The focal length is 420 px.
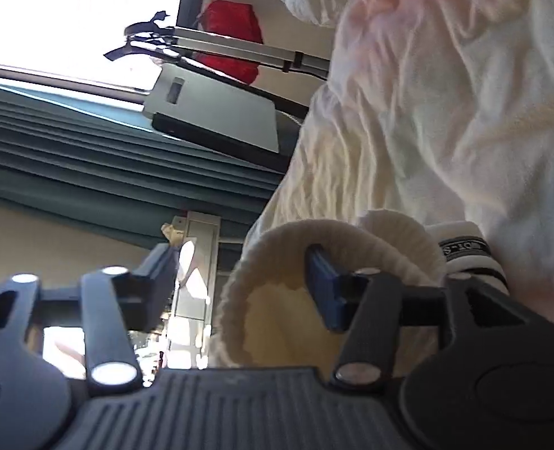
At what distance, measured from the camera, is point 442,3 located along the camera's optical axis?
0.859 ft

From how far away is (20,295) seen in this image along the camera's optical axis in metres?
0.073

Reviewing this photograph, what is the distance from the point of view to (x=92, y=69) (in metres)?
1.687

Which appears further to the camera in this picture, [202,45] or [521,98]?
[202,45]

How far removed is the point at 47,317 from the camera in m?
0.080

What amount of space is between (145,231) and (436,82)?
2041mm

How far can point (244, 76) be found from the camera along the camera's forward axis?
1.407 m

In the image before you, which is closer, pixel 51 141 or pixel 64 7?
pixel 64 7

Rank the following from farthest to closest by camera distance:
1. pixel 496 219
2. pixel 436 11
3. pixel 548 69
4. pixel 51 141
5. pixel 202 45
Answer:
pixel 51 141, pixel 202 45, pixel 436 11, pixel 496 219, pixel 548 69

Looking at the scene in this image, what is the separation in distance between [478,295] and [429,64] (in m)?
0.247

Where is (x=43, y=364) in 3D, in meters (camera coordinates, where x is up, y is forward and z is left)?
(-0.024, 0.057, 0.036)

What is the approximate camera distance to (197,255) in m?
1.798

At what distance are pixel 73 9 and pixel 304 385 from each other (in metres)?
1.919

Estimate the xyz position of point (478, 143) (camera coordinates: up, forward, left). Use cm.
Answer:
(4.5, 23.3, -12.6)

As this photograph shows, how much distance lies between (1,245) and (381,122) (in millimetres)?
2196

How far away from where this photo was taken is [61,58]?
163.4 cm

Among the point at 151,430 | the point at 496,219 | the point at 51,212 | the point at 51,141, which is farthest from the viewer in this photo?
the point at 51,212

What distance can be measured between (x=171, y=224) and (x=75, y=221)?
0.646m

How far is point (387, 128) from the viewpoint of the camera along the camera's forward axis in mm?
343

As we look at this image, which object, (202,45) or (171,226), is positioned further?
(171,226)

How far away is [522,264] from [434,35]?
180 mm

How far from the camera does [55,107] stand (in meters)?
1.588

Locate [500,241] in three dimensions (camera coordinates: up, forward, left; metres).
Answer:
(-0.014, 0.213, -0.126)
